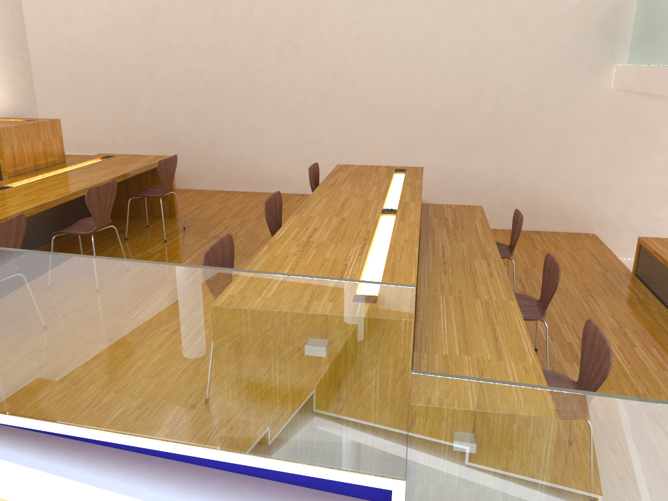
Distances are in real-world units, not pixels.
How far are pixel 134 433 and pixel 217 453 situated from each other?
1.22ft

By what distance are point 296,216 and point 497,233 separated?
3564 mm

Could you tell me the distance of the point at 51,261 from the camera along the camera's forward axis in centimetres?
223

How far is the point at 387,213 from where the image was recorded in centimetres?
356

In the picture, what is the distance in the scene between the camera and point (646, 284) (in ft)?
16.1

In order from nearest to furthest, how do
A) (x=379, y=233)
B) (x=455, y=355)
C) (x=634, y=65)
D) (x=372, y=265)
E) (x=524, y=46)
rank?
(x=455, y=355) → (x=372, y=265) → (x=379, y=233) → (x=634, y=65) → (x=524, y=46)

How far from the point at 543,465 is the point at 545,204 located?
4832 mm

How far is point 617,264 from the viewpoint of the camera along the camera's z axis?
541 centimetres

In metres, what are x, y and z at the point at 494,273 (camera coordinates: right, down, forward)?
(0.95, 0.14, 3.42)

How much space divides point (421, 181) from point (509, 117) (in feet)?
7.39

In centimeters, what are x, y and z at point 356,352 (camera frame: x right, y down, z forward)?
(8, 36, 204)

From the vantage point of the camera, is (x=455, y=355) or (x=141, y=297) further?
(x=455, y=355)

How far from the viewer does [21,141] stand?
459 cm

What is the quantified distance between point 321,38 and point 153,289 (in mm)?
4760

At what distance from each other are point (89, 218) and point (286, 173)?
115 inches

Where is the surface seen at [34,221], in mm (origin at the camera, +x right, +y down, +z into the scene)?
(-2445, -237, 4719)

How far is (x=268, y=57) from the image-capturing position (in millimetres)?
6361

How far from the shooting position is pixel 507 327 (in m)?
2.73

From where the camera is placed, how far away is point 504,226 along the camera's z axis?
6.53 metres

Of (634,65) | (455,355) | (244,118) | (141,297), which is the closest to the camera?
(141,297)

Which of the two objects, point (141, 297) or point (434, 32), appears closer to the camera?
point (141, 297)

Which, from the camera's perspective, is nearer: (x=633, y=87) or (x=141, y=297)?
(x=141, y=297)

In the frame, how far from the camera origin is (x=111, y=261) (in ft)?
7.08
